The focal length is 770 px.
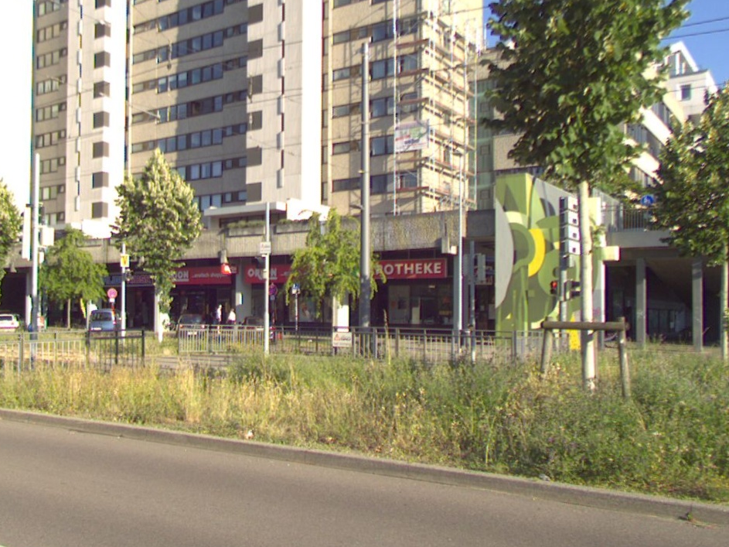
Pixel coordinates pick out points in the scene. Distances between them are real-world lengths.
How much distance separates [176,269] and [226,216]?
29.3 metres

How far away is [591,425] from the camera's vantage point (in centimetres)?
714

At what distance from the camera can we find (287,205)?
178 ft

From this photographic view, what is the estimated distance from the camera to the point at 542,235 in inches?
1543

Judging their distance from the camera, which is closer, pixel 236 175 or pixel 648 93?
pixel 648 93

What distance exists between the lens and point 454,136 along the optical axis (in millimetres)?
60567

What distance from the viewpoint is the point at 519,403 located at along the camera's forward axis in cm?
796

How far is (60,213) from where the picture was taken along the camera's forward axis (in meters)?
74.3

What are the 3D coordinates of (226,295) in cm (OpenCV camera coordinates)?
(-1073, 162, 5926)

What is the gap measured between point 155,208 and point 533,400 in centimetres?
2012

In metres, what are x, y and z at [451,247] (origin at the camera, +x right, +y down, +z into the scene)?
(4.23, -1.24, 40.79)

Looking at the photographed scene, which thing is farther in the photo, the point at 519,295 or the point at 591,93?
the point at 519,295

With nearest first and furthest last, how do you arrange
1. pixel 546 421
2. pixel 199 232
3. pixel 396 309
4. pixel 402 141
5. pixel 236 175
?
1. pixel 546 421
2. pixel 199 232
3. pixel 396 309
4. pixel 402 141
5. pixel 236 175

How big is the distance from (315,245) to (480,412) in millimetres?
37063

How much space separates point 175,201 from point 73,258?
2375cm

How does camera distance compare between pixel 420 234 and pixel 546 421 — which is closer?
pixel 546 421

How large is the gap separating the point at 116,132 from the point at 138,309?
19.1 metres

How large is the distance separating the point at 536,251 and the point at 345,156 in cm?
2310

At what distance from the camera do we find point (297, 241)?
148 feet

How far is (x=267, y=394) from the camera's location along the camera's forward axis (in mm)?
9815

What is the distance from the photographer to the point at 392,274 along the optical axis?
44.0m

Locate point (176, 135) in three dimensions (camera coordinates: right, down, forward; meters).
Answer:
(-16.64, -11.99, 67.07)

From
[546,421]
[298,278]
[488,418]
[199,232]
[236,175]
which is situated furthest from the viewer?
[236,175]
